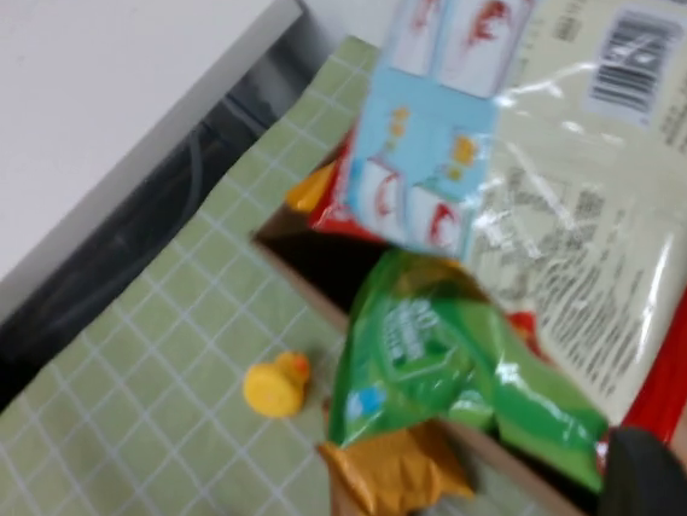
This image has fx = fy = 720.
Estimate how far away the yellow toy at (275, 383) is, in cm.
51.0
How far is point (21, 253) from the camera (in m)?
0.669
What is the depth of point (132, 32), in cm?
74.6
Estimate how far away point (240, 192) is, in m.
0.630
